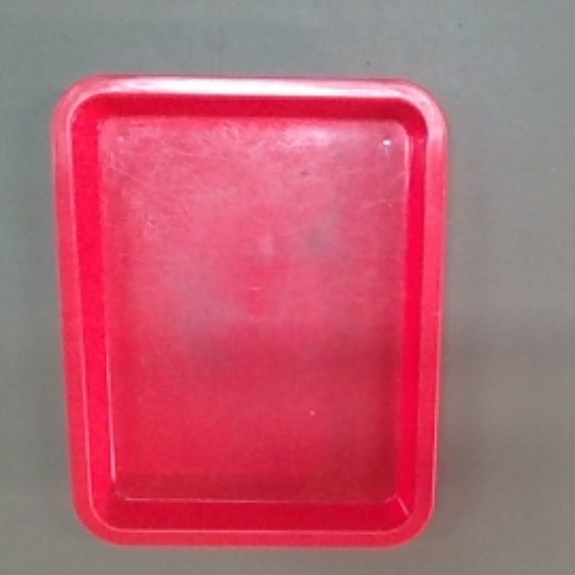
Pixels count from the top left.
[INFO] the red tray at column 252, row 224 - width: 26.3 centimeters
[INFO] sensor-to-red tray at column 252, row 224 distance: 58.9 centimeters
